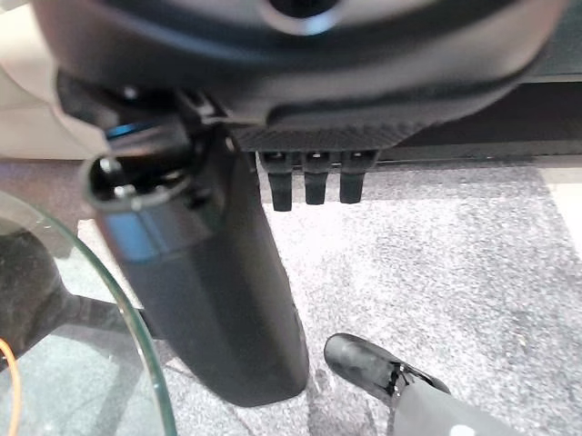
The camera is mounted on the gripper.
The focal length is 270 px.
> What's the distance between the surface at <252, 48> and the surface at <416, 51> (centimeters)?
3.0
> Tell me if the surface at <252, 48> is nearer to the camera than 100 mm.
Yes.
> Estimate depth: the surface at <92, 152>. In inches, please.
23.1
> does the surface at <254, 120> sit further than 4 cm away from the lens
Yes.
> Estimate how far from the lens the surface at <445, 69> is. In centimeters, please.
5.1
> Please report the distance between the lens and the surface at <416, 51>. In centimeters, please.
4.9
